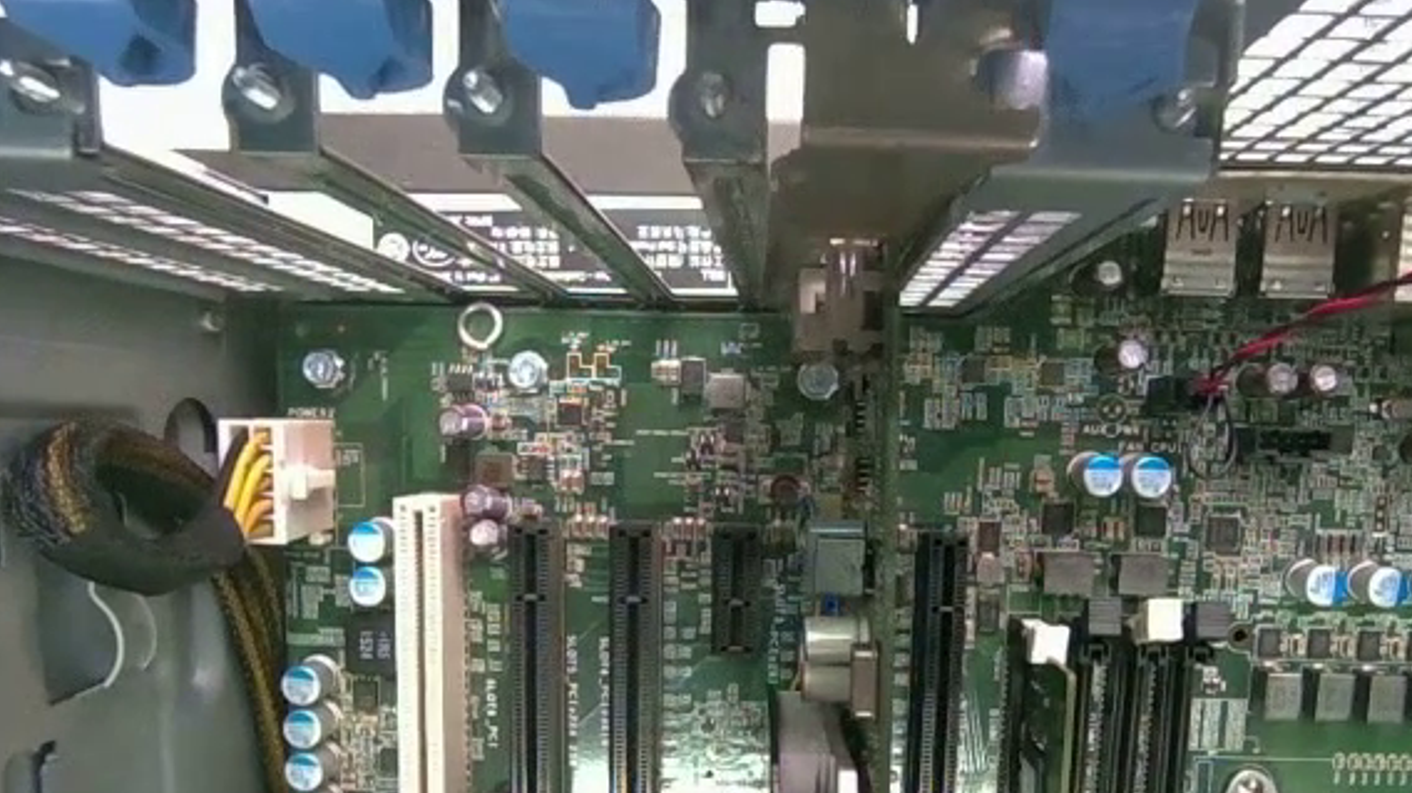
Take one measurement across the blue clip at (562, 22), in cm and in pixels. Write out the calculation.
Actual size ≈ 1.2 cm
Edges: (503, 22), (660, 22)
Size in the image = 660 - 503 = 157 px
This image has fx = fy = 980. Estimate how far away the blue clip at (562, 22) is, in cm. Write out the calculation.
Depth = focal length * actual size / size in the image = 980 * 1.2 / 157 = 7.5 cm
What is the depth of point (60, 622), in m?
0.15
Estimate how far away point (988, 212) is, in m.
0.10
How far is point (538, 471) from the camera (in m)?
0.20
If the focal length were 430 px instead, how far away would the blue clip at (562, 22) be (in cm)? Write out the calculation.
Depth = focal length * actual size / size in the image = 430 * 1.2 / 157 = 3.3 cm
